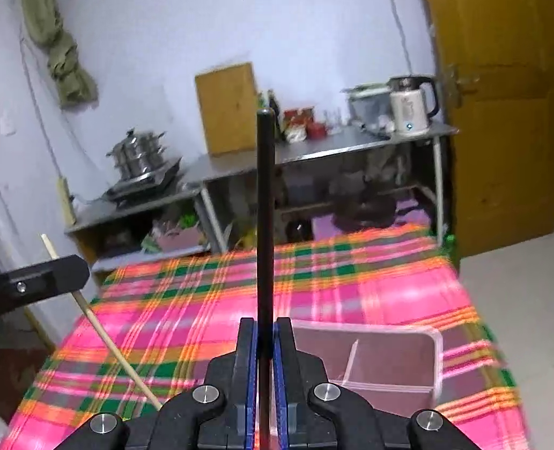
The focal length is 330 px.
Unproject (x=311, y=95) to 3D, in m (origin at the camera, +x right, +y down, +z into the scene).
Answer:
(0.177, -0.651, 1.574)

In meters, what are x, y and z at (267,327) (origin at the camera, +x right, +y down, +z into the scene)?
(-0.003, 0.035, 0.108)

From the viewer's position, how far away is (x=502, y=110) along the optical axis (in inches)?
47.95

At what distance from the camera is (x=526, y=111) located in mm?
1213

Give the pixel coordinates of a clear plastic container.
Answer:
(371, 363)

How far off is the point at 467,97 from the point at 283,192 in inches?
39.73

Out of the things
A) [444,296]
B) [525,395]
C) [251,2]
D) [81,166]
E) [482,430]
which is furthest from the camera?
[81,166]

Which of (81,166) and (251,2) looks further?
(81,166)

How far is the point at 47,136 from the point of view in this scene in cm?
129.6

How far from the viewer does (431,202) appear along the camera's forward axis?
4.712 ft

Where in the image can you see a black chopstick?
[265,218]

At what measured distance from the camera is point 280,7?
1391 millimetres

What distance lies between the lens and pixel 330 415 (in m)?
0.069

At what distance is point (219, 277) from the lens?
648 mm

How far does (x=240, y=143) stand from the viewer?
1.622 m

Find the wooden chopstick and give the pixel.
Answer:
(103, 331)

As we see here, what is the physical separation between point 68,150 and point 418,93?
5.424ft

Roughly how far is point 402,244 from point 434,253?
0.071 metres

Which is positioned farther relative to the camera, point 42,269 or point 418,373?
point 418,373

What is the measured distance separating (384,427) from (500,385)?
1.101 feet
